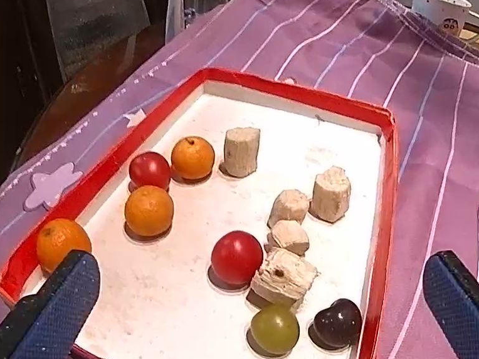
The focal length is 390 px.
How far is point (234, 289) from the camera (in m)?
0.223
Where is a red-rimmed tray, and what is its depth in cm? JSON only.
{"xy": [171, 334], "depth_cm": 19.3}
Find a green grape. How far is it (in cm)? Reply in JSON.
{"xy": [272, 326], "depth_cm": 18.4}
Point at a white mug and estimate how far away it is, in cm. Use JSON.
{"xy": [446, 9], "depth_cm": 53.9}
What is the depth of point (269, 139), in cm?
35.4
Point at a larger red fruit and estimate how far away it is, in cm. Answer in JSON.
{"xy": [237, 255], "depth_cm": 21.3}
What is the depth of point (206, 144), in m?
0.298
